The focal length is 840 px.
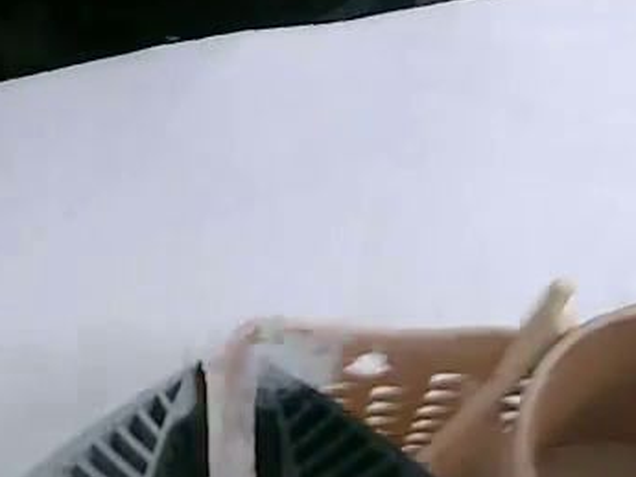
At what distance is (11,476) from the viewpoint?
0.335m

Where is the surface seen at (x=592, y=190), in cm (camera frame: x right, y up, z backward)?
(11.9, 2.1, -38.2)

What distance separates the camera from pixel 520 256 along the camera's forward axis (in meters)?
0.370

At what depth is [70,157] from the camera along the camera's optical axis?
37.3 centimetres

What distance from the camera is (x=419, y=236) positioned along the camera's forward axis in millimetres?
371

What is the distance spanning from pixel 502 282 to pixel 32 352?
0.203 meters

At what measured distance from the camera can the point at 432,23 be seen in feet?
1.325

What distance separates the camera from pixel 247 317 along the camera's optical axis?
358 millimetres

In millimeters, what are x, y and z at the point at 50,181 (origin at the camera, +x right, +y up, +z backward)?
(-121, 26, -369)

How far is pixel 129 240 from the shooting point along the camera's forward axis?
365 millimetres

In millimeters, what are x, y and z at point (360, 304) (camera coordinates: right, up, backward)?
(18, -28, -361)

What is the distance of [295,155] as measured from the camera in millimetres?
379

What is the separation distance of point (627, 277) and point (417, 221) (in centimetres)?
9.0

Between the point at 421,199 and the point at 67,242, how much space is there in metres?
0.158

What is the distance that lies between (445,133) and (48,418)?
0.702ft

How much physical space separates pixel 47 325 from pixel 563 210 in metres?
0.230

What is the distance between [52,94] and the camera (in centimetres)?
38.1
